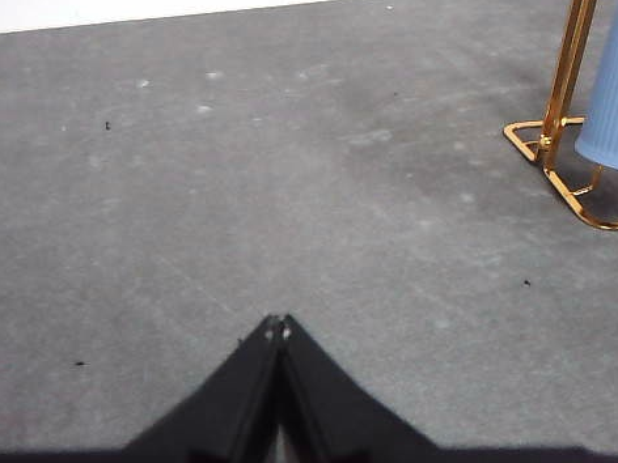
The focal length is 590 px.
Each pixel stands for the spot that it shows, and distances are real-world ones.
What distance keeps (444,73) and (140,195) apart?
11.54 inches

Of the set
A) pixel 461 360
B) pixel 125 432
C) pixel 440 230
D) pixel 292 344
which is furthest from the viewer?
pixel 440 230

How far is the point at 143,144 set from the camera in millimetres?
433

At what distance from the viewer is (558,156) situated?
0.41 meters

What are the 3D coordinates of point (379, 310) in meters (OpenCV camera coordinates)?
(0.034, 0.039, 0.294)

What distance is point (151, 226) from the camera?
351 mm

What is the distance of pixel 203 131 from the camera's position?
0.45 m

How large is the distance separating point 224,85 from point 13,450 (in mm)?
360

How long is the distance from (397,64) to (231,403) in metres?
0.50

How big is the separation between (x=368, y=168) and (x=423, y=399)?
0.19 m

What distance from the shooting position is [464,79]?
20.30 inches

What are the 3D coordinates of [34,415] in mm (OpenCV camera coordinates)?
(-115, 77, 247)

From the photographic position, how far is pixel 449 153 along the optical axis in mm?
415

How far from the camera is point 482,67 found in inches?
21.10

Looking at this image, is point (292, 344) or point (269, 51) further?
point (269, 51)

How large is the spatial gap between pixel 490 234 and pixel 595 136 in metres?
0.07

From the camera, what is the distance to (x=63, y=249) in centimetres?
33.4

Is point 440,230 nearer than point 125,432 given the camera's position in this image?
No

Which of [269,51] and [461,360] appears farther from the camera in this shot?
[269,51]

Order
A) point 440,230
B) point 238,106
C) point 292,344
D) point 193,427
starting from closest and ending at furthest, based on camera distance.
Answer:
point 193,427 → point 292,344 → point 440,230 → point 238,106

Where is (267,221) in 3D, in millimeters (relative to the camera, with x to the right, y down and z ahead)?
(-25, -6, 354)

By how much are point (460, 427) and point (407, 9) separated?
1.779 ft

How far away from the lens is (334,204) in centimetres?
36.8
